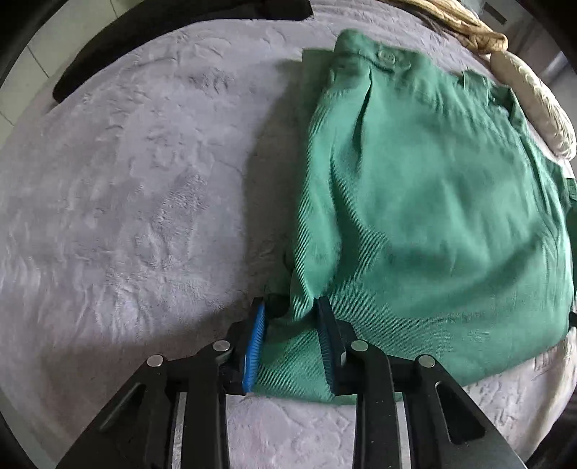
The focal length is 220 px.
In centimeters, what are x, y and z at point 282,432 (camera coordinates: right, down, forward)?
(-0.3, 11.7, 10.2)

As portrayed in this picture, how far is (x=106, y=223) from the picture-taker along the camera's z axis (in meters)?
0.13

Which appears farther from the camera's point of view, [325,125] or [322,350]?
[325,125]

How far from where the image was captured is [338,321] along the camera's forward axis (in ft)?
0.31

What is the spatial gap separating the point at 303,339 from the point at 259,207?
82 mm

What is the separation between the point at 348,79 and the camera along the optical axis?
128mm

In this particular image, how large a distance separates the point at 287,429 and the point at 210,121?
218mm

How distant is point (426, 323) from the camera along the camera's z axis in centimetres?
11.7

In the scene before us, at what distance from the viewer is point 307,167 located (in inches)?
4.42

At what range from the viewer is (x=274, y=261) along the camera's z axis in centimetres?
13.2

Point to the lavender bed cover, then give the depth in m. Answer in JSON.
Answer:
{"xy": [126, 188], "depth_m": 0.131}

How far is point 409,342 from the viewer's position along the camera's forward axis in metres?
0.11

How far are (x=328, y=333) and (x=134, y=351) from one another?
12.8cm

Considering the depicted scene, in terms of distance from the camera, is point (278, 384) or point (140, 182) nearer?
point (278, 384)

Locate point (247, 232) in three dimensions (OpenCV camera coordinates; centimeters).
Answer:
(-2.4, -0.7, 13.4)

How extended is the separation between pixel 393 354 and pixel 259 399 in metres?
0.08

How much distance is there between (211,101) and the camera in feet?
0.48
